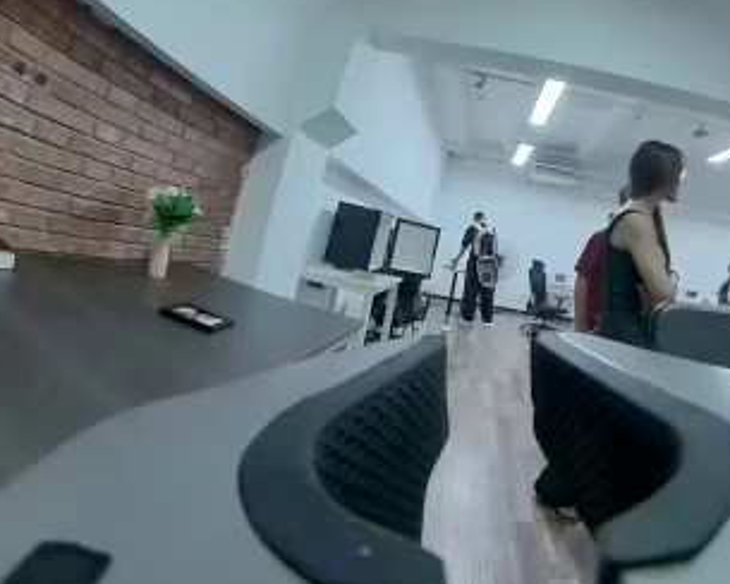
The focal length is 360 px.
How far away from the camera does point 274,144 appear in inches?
68.13

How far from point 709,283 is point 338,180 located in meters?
5.204

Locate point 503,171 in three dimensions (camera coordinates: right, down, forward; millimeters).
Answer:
(1949, -1692, 4720)

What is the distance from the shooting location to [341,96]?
1.649m

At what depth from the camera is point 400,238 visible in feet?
10.077

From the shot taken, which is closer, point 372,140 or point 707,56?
point 707,56

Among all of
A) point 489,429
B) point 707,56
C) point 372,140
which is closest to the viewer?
point 707,56

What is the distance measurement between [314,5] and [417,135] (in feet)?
8.822

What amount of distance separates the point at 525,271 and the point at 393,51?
393.9cm

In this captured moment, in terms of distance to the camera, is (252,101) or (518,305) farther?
(518,305)

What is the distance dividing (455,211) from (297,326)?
14.125 feet

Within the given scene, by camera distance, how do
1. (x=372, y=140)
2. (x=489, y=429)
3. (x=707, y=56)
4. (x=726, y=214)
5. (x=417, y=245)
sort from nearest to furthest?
(x=707, y=56) → (x=489, y=429) → (x=372, y=140) → (x=417, y=245) → (x=726, y=214)

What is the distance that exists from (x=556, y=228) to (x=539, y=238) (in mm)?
289

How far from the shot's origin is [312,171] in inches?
78.17

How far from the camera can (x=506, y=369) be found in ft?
11.467

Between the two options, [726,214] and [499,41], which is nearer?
[499,41]

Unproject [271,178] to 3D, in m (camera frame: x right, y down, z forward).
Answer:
(-0.468, -0.521, 1.751)

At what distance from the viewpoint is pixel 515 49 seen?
4.665 feet

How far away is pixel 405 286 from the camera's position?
129.76 inches

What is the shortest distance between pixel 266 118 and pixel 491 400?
2.475m

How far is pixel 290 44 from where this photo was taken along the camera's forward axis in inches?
57.53

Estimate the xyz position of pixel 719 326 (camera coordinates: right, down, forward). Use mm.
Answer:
(130, 25, 100)

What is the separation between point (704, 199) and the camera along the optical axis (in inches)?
137.59
